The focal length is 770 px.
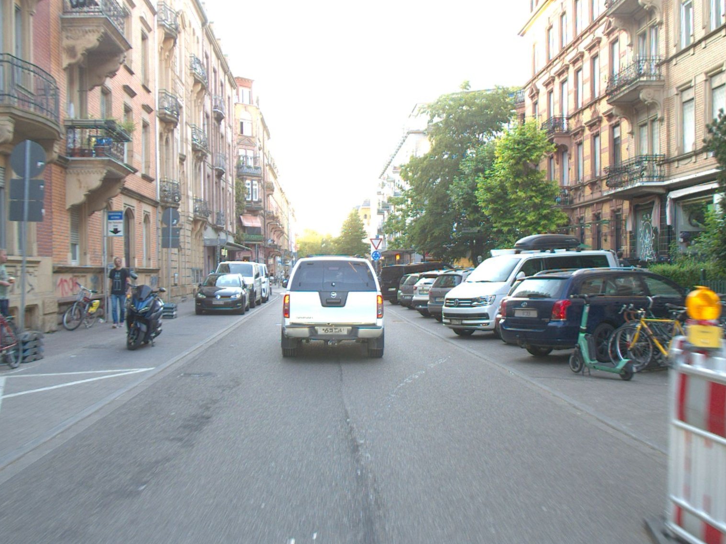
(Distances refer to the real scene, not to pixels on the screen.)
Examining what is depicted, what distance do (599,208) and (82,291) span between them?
25.1 metres

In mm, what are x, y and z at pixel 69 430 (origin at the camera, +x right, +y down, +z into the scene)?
(-2789, 1440, 7253)

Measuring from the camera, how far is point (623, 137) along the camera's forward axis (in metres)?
34.1

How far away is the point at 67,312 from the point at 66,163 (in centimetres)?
361

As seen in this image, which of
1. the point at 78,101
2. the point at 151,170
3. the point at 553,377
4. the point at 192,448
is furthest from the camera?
the point at 151,170

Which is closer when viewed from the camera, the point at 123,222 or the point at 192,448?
the point at 192,448

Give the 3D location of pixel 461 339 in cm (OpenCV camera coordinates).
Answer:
(230, 150, 1808)

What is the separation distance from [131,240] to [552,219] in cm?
1918

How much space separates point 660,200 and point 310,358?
2094cm

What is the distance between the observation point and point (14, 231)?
1631 centimetres

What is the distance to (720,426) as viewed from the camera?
405cm

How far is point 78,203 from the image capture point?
65.1 ft

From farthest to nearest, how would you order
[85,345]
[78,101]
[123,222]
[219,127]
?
[219,127]
[123,222]
[78,101]
[85,345]

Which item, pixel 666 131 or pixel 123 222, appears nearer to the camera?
pixel 123 222

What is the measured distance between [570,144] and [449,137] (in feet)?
28.0

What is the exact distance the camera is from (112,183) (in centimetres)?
2178

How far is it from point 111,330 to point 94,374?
8.48 metres

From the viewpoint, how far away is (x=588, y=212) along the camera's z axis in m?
38.6

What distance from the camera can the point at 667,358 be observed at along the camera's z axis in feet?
37.3

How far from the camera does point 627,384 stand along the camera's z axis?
10.3 metres

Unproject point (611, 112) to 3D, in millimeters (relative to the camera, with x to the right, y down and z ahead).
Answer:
(11123, -6824, 35058)

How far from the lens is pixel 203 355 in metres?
14.1

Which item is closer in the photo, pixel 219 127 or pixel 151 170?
pixel 151 170
